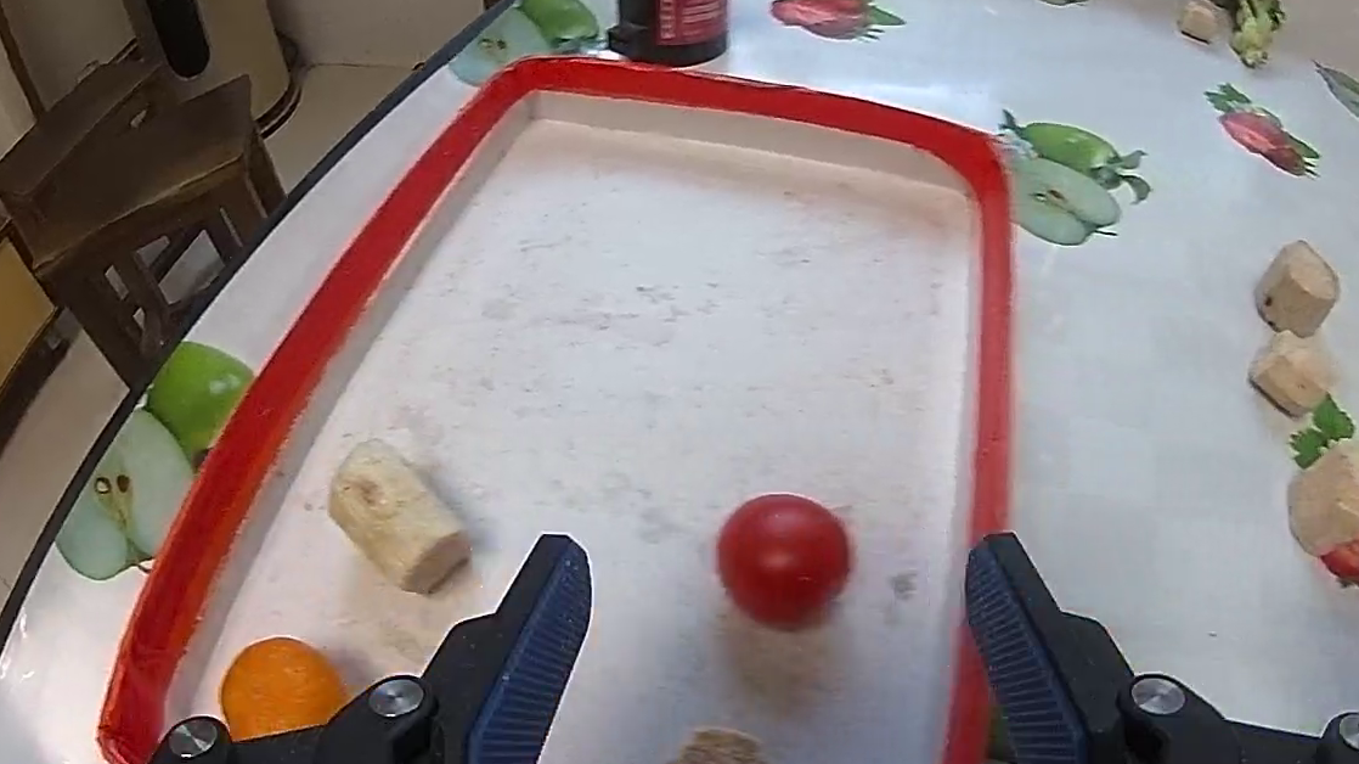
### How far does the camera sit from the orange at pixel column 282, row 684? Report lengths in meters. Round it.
Roughly 0.13 meters.

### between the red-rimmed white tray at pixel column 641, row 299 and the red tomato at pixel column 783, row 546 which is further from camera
The red-rimmed white tray.

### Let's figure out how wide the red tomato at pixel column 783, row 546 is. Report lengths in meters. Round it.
Just about 0.03 meters.

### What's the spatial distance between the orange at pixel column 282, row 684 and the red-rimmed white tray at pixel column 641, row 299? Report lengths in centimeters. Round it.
Around 16 centimeters.

